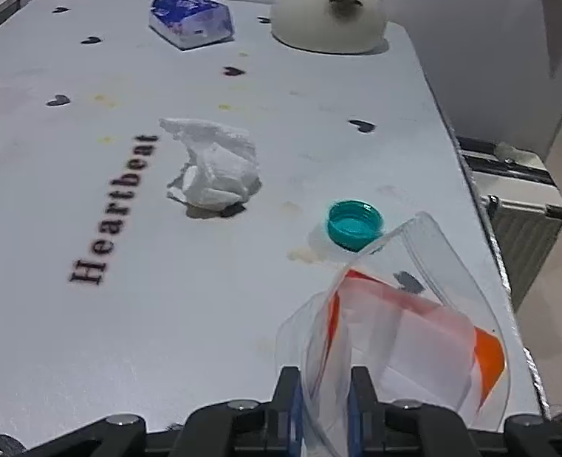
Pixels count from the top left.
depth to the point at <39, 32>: 78.8 centimetres.
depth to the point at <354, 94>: 70.8 centimetres.
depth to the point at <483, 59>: 99.6 centimetres.
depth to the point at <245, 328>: 39.8 centimetres.
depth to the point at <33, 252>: 43.2 centimetres.
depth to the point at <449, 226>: 51.7 centimetres.
